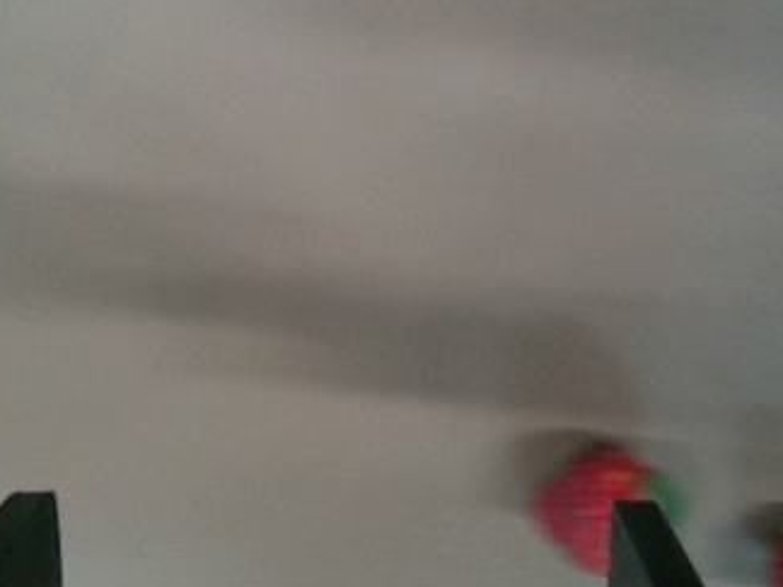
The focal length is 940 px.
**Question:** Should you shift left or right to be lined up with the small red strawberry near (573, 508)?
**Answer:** Right

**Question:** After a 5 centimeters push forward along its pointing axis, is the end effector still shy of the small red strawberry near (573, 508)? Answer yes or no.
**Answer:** Yes

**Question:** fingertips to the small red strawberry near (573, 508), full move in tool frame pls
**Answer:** 5.6 centimeters to the right, 3.8 centimeters down and 7.9 centimeters forward

